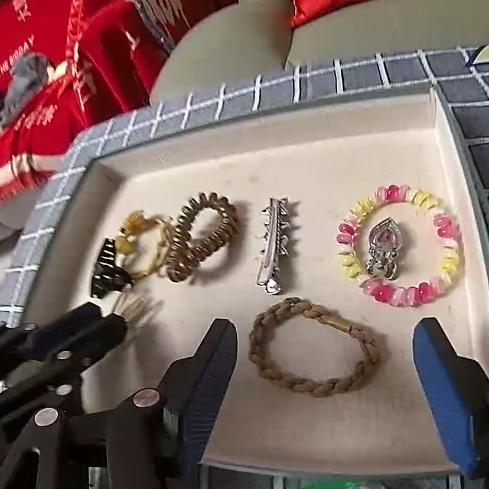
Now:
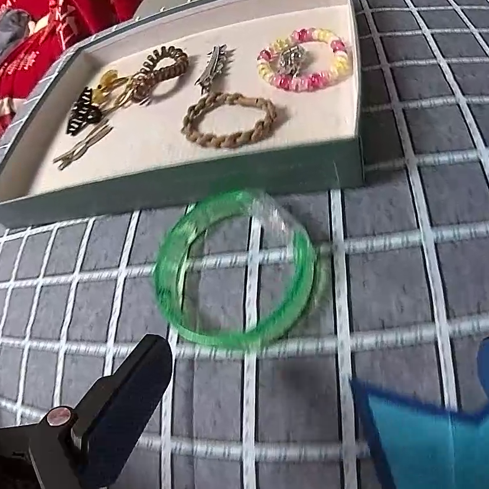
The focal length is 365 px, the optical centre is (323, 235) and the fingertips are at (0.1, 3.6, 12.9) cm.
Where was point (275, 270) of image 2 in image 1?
out of view
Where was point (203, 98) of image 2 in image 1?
[272, 304]
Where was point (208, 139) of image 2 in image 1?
[293, 382]
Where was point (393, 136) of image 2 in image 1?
out of view
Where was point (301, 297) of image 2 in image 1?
out of view
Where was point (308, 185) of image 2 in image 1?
[424, 470]
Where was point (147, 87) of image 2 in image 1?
[190, 263]
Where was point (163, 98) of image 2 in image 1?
[212, 279]
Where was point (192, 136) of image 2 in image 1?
[269, 371]
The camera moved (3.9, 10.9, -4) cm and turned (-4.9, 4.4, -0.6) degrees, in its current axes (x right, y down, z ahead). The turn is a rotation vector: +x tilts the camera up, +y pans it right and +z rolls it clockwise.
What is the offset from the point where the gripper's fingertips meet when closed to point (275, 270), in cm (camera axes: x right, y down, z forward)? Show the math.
Same point in image 1: out of view, so can't triangulate
Estimated depth ≈ 16.0 cm
Right of the camera = (x - centre x) · depth / focal length = (275 - 323) · 16.0 / 365 = -2.1 cm
Down from the camera = (y - centre y) · depth / focal length = (270 - 235) · 16.0 / 365 = 1.5 cm
Offset = (right, down, depth) - fingertips = (-2.1, 1.5, 16.0) - (0.1, 3.6, 12.9) = (-2.2, -2.1, 3.1) cm
Between the fingers? no
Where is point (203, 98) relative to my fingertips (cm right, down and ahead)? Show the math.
Same point in image 1: (272, 304)
Lens distortion: too large to triangulate
Estimated depth ≈ 21.6 cm
Right of the camera ≈ -7.8 cm
Down from the camera ≈ -8.9 cm
Offset = (right, down, depth) - fingertips = (-7.8, -8.9, 21.6) - (0.1, 3.6, 12.9) = (-7.9, -12.5, 8.7) cm
Between the fingers? no
